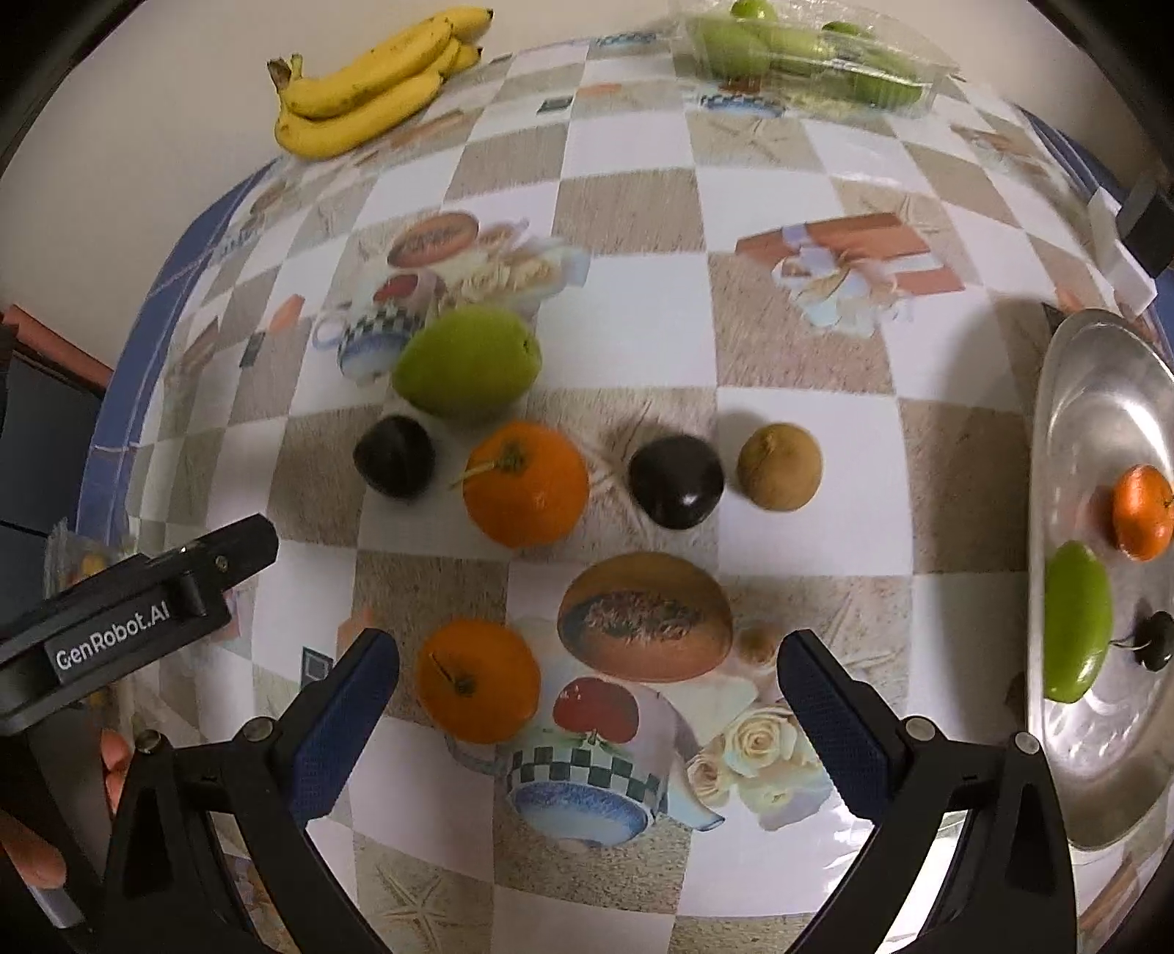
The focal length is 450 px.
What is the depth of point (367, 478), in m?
0.143
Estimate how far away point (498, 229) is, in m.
0.178
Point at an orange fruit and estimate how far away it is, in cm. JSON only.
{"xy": [527, 485], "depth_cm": 11.5}
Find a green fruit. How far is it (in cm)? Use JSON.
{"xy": [475, 359], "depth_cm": 12.7}
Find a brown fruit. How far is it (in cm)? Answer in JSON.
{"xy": [780, 461], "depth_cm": 11.0}
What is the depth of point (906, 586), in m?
0.112
